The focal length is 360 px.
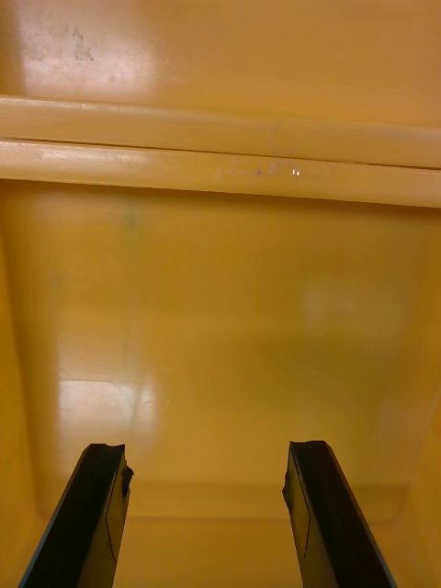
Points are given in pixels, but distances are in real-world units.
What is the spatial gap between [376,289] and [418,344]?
5.5 centimetres

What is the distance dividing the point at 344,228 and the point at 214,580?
0.877 feet

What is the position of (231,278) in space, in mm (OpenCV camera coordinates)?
(12, -4, 229)

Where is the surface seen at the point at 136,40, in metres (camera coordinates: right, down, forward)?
(-0.039, -0.126, 0.184)

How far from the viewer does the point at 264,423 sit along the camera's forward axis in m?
0.267

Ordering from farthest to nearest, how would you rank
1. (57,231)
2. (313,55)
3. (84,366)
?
(84,366), (57,231), (313,55)

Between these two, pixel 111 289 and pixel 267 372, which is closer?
pixel 111 289

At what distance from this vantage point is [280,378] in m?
0.254

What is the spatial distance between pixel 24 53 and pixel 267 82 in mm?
128

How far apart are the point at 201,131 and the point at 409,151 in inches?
3.30

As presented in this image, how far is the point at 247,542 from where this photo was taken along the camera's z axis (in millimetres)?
285

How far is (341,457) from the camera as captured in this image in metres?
0.280

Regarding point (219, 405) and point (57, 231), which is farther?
point (219, 405)

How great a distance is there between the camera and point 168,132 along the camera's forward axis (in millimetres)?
140

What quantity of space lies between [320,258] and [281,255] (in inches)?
0.96

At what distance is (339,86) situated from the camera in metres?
0.193

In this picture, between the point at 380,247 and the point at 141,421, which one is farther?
the point at 141,421

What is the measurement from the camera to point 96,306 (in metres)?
0.234

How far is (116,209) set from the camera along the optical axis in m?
0.213

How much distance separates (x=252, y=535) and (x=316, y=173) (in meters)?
0.287

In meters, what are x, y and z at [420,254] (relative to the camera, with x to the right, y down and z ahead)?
(0.131, -0.020, 0.225)

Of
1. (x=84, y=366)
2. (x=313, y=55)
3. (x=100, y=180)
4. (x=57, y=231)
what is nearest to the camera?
(x=100, y=180)

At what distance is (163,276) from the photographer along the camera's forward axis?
0.227 m
